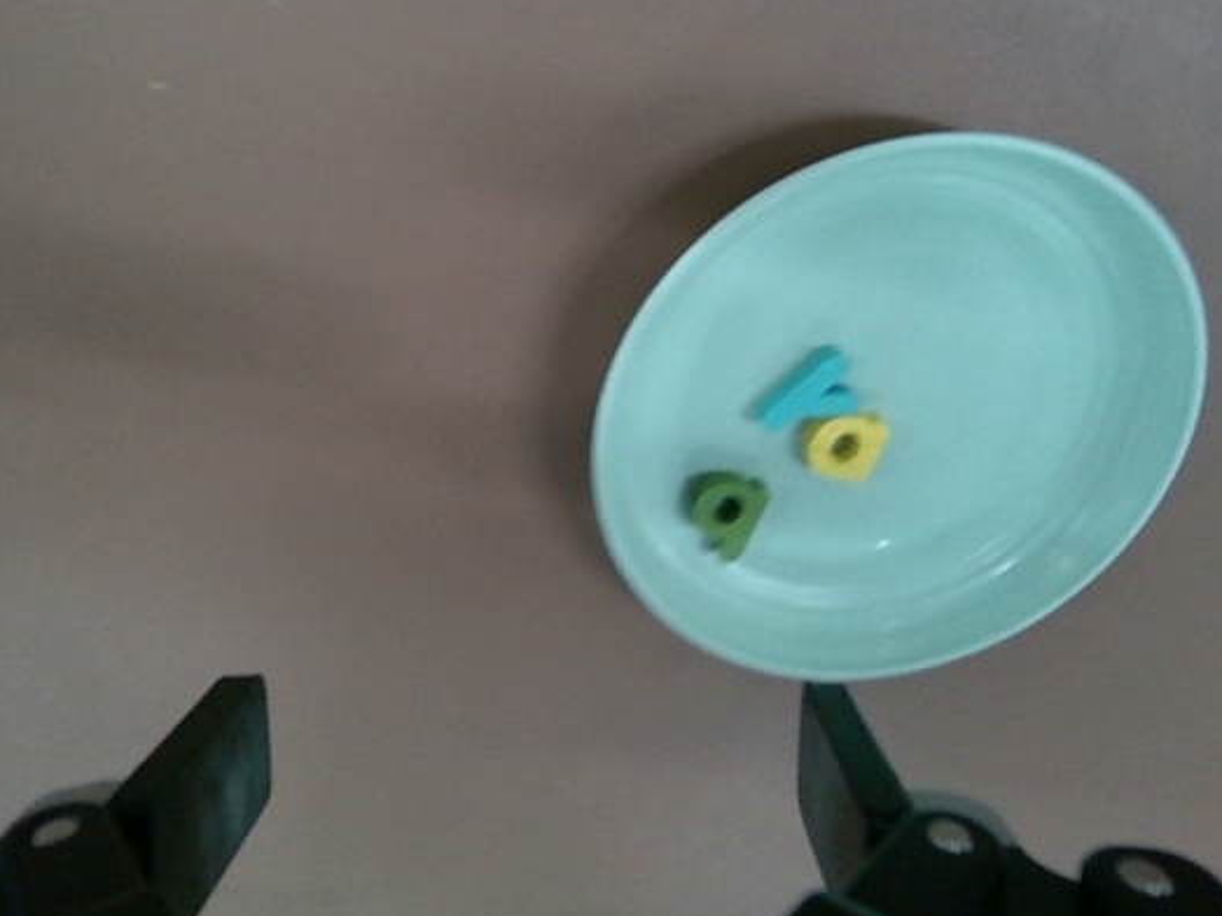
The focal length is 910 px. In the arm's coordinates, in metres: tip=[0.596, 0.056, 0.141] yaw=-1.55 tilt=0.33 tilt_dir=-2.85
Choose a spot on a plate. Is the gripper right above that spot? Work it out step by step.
Plate: at (1008, 300)
Spot straight below the gripper: (523, 373)
Gap right in the picture ~ 0.157 m
Gap up in the picture ~ 0.021 m
Picture right, in the arm's axes = (cos(yaw), sin(yaw)) = (cos(-1.55), sin(-1.55)) = (0.021, -1.000)
Picture up, in the arm's axes = (-sin(yaw), cos(yaw)) = (1.000, 0.021)
Move = gap right * picture right + gap up * picture up = 0.157 * (0.021, -1.000) + 0.021 * (1.000, 0.021) = (0.024, -0.157) m
Target = tip + move = (0.596, 0.056) + (0.024, -0.157) = (0.620, -0.101) m
Length of the move = sqrt(0.024**2 + (-0.157)**2) = 0.159 m
Lined up (within 0.02 m)? 0.159 >= 0.02, so no
